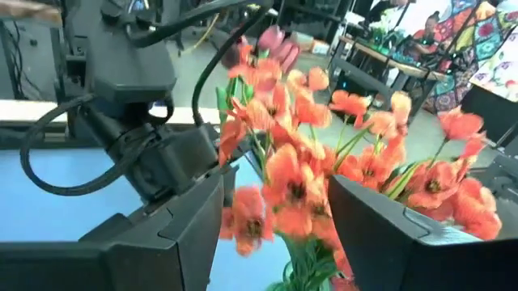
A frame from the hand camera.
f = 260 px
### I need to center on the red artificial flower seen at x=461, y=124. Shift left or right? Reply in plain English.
Easy: right.

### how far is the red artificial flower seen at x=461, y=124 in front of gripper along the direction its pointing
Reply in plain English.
It's 5.5 cm.

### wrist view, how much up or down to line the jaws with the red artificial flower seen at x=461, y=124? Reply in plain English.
Target offset 1.1 cm up.

